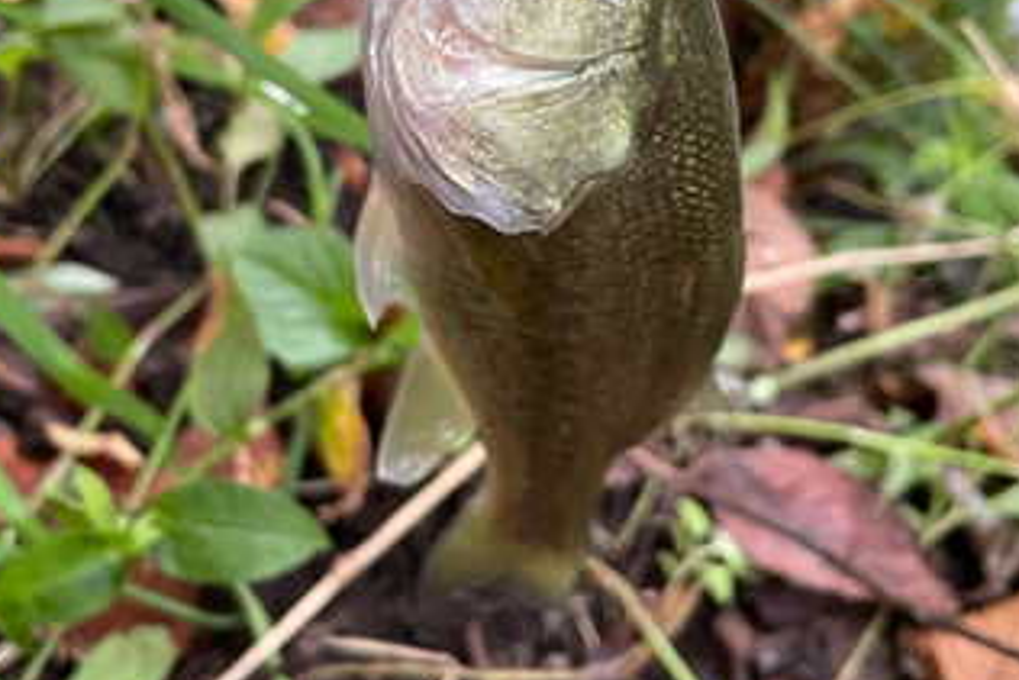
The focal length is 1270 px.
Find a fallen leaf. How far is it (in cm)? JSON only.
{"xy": [817, 520], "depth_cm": 26.3}
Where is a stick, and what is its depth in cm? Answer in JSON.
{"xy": [291, 623], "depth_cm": 22.4}
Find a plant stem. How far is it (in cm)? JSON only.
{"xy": [885, 446], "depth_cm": 26.7}
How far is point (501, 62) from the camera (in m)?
0.163
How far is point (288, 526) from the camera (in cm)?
18.3
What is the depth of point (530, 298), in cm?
18.7
